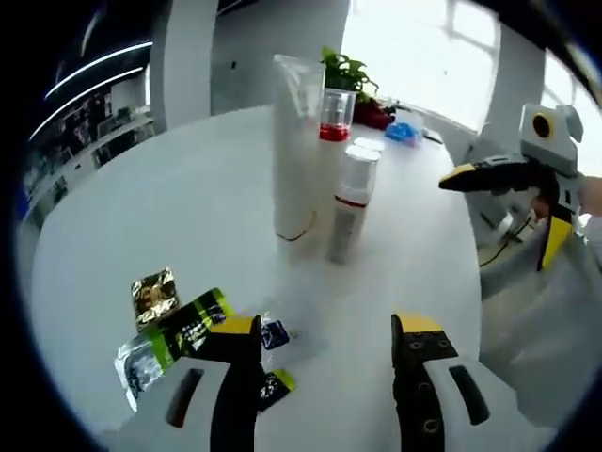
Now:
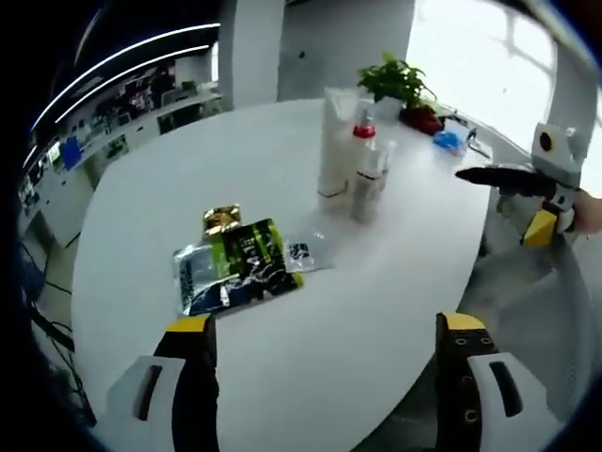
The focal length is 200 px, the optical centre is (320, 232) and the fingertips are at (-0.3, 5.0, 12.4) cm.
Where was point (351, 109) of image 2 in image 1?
[316, 100]
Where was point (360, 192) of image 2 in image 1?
[342, 227]
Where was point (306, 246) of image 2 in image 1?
[281, 324]
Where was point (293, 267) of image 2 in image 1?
[271, 364]
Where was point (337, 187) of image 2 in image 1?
[303, 224]
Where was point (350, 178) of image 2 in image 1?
[322, 207]
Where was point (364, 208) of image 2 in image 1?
[348, 248]
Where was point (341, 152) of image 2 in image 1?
[307, 169]
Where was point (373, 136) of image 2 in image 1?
[347, 137]
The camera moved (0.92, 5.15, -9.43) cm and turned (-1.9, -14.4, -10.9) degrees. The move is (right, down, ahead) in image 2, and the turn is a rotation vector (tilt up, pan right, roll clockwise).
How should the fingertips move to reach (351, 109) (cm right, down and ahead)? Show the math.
In image 1: (316, 100)
Lens distortion: noticeable, but triangulation still works here
Corrected for the turn = (316, 100) rotated by (1.9, 14.4, 10.9) degrees = (395, 91)
Parallax in x = 395 - 351 = 44 px
Pixels from centre = 395 - 320 = 75 px
Depth = (focal length * move right - pixels from centre * move ahead) / parallax = (200 * 0.92 - 75 * (-9.43)) / 44 = (184 - (-707.25)) / 44 = 891.25 / 44 = 20.3 cm
Right of the camera: about 3.7 cm
Down from the camera: about -14.5 cm
From the fingertips = (right, down, depth) - fingertips = (3.7, -14.5, 20.3) - (-0.3, 5.0, 12.4) = (4.0, -19.5, 7.9) cm
Would the fingertips close on that exact spot? no
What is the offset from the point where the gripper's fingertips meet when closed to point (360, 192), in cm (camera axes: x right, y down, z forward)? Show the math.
In image 1: (342, 227)
Lens distortion: small
Corrected for the turn = (342, 227) rotated by (1.9, 14.4, 10.9) degrees = (396, 229)
Parallax in y = 229 - 192 = 37 px
Pixels from centre = 229 - 232 = -3 px
Depth = (focal length * move down - pixels from centre * move ahead) / parallax = (200 * 5.15 - (-3) * (-9.43)) / 37 = (1030 - 28.29) / 37 = 1001.71 / 37 = 27.1 cm
Right of the camera: about 5.7 cm
Down from the camera: about -5.5 cm
From the fingertips = (right, down, depth) - fingertips = (5.7, -5.5, 27.1) - (-0.3, 5.0, 12.4) = (6.0, -10.5, 14.7) cm
Would the fingertips close on that exact spot? no
